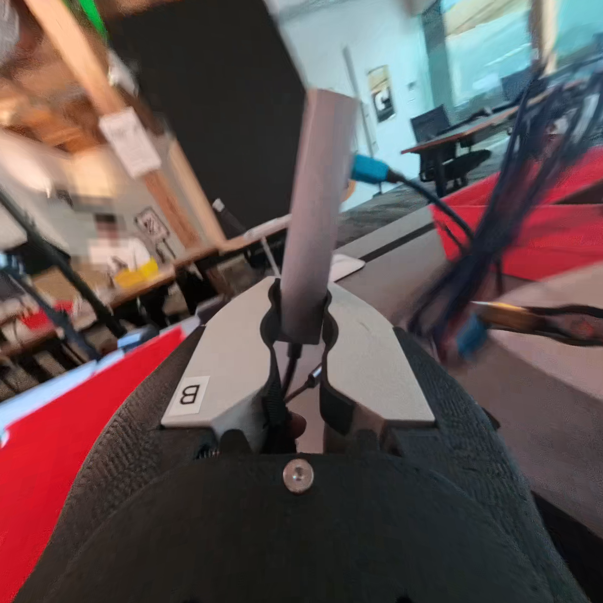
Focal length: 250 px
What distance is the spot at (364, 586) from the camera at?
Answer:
3.7 centimeters.
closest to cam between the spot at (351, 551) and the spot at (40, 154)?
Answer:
The spot at (351, 551).
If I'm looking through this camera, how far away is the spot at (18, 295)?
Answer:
217.8 centimeters.
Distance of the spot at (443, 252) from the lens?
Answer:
48.9 centimeters.
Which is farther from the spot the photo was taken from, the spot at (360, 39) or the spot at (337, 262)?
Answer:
The spot at (360, 39).
